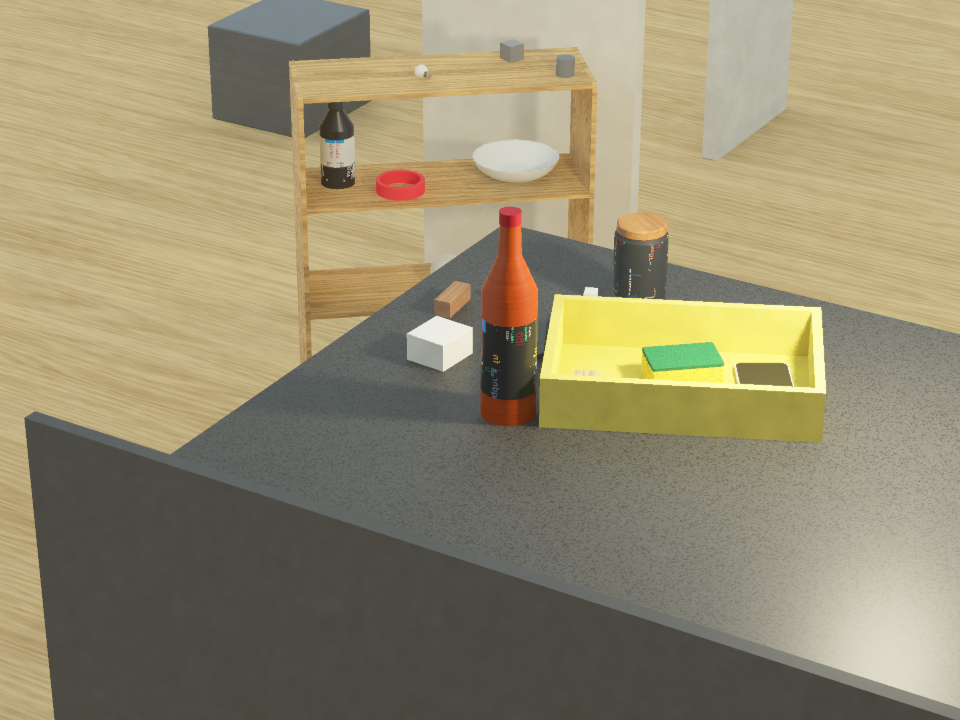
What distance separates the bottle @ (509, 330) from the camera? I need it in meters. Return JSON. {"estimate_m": 3.04}
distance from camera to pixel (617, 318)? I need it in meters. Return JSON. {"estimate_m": 3.30}
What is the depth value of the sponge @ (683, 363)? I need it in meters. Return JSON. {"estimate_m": 3.18}
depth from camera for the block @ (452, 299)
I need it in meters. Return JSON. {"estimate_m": 3.40}
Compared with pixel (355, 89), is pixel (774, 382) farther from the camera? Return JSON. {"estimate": false}
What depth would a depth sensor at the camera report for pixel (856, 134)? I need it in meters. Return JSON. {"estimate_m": 6.35}
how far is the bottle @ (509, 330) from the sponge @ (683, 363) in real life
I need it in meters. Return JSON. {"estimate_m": 0.28}
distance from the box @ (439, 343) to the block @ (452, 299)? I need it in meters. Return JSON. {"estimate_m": 0.18}
